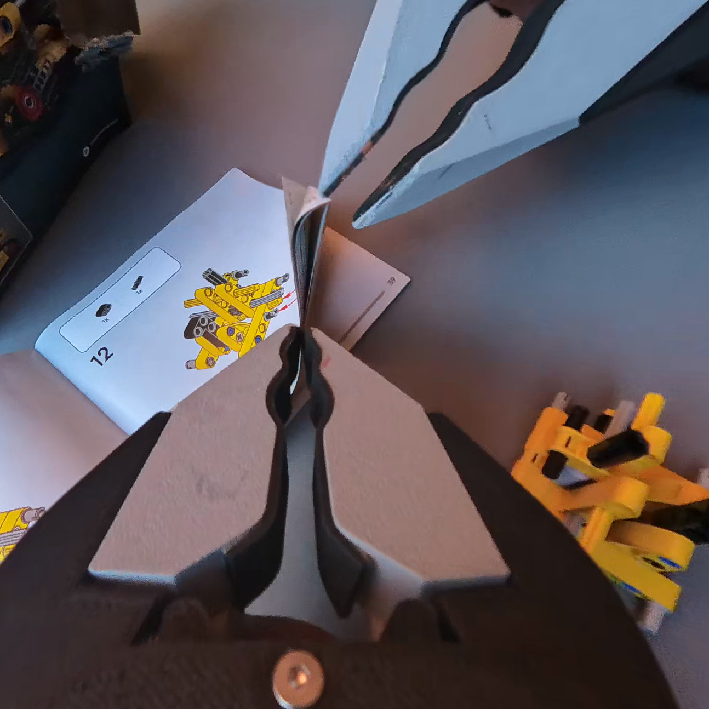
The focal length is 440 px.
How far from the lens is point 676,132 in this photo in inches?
9.07

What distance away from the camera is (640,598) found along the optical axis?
14.6 cm

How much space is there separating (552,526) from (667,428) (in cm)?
12.4

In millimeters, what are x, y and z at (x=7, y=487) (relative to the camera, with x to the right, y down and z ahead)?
(-106, 41, 120)

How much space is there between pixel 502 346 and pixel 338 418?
0.350 feet

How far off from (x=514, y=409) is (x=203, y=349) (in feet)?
0.395

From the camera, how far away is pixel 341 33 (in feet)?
0.826

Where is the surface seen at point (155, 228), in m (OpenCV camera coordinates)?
(-0.092, -0.057, 0.194)

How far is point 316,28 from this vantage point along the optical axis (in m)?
0.253

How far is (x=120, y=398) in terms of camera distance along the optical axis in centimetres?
15.9

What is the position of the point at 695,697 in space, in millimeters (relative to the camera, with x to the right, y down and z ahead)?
(97, 101, 138)

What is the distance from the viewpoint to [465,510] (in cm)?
7.6

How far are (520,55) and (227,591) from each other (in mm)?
143

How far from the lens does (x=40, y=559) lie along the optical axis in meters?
0.060

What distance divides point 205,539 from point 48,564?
0.076 feet

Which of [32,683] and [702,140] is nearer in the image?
[32,683]

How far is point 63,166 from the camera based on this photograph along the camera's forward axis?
7.31 inches

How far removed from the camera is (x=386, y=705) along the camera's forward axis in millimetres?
47

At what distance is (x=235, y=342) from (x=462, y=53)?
7.83 inches
